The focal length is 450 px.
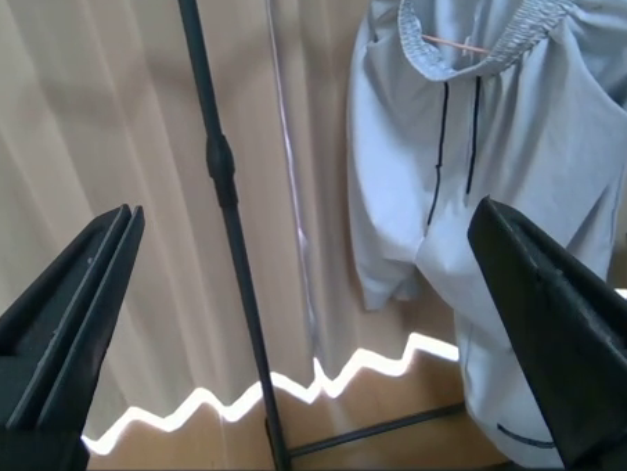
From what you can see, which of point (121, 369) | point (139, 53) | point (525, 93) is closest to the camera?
point (525, 93)

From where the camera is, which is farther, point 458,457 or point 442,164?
point 458,457

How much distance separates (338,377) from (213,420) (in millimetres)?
336

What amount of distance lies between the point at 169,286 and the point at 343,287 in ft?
1.204

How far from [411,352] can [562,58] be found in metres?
0.912

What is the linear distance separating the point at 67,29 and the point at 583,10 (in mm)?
616

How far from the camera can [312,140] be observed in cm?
76.1

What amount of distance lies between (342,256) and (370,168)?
0.359 m

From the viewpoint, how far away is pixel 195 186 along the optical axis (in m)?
0.782

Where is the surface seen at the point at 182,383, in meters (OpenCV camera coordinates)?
(-0.322, 0.359, 1.073)

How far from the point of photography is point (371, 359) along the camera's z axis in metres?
1.182

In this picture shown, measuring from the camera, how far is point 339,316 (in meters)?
1.036

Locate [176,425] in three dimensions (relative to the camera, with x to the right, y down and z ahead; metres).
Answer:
(-0.346, 0.479, 1.105)

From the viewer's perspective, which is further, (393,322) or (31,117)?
(393,322)

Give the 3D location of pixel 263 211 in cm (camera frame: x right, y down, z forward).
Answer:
(-9.5, -4.6, 84.3)

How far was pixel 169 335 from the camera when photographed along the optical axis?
0.974m

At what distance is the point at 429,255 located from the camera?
0.612 metres

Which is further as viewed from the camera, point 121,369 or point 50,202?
point 121,369

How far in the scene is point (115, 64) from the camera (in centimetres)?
63.5

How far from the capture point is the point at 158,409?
1102mm

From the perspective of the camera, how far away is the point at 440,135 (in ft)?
1.791

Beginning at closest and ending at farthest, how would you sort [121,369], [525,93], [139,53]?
[525,93], [139,53], [121,369]

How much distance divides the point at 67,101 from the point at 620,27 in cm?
67.8
